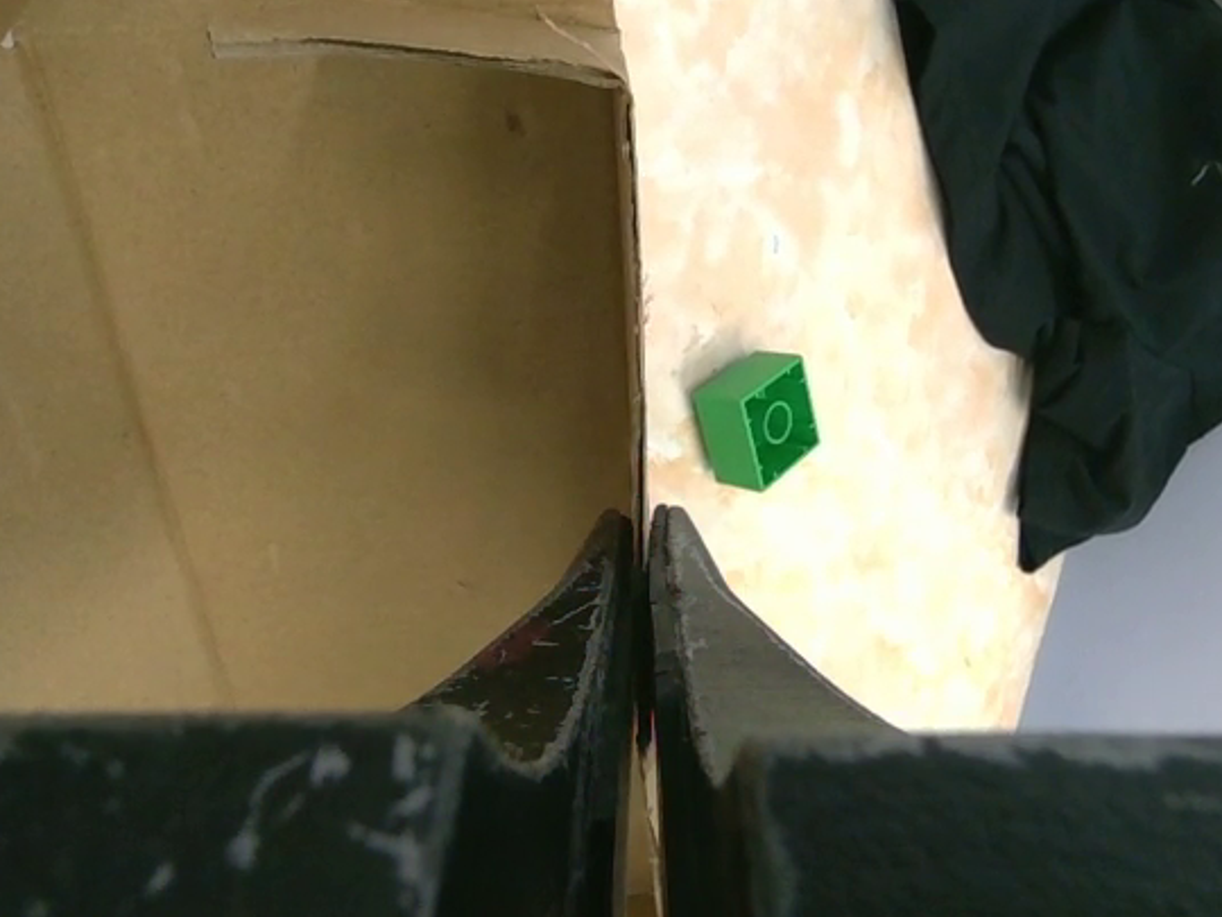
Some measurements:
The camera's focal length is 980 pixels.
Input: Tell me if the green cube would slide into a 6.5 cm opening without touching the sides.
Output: yes
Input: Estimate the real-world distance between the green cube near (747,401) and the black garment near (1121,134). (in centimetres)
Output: 24.7
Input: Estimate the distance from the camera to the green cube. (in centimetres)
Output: 29.8
